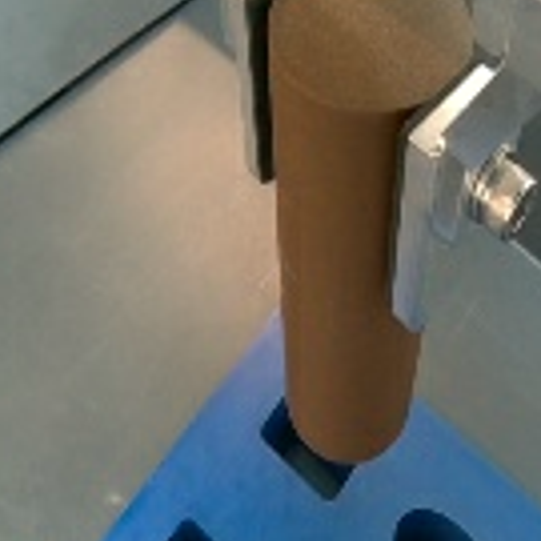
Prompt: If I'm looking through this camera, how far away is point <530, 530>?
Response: 26.4cm

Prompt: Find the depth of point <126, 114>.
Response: 46.3cm

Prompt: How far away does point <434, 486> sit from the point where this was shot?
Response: 27.5cm

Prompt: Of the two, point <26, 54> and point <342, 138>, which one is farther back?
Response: point <26, 54>

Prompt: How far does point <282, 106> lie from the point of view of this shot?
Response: 12.3cm

